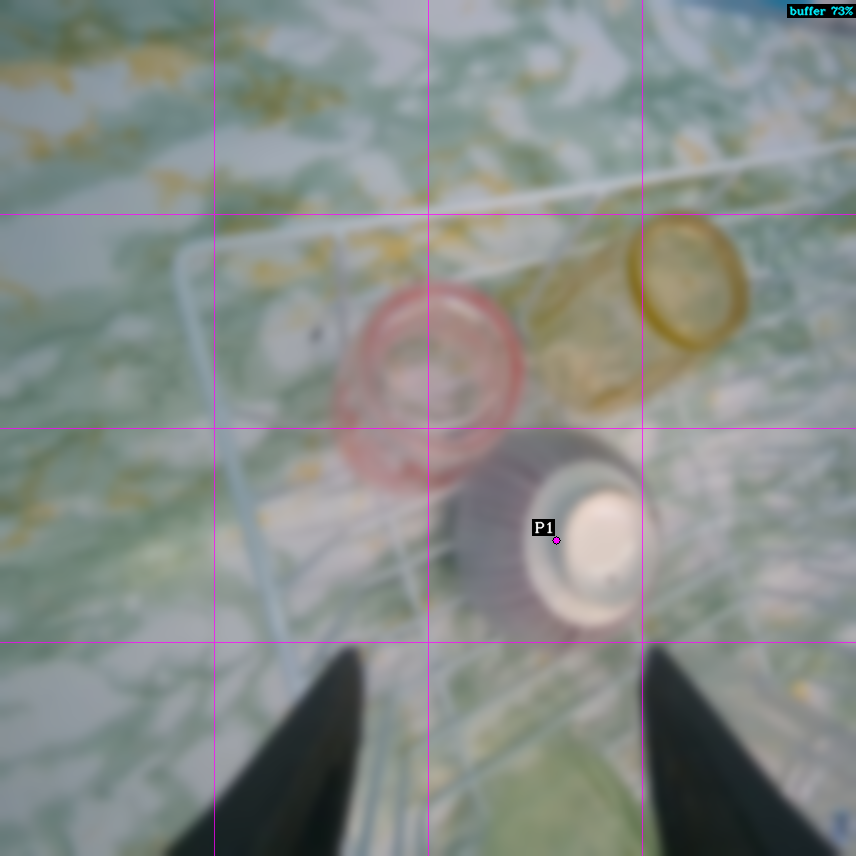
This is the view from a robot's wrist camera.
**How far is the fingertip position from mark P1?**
119 mm

